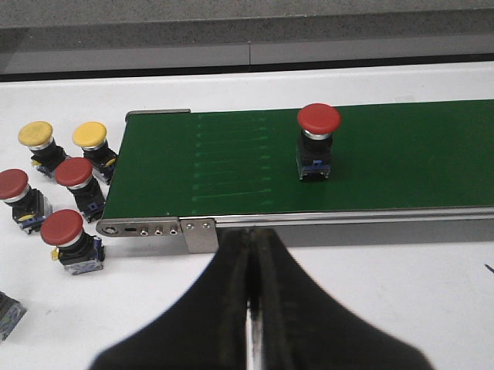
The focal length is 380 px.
Query: In a 1x2 grid whose cells are indexed by increasing x, which cell contains the yellow button at <35, 134>, column 0 or column 1?
Result: Column 0.
Query: If a vertical crop line were drawn between the yellow button at <35, 134> and the red button at <319, 119>, which side, left or right, should you keep to retain the yellow button at <35, 134>?
Result: Left.
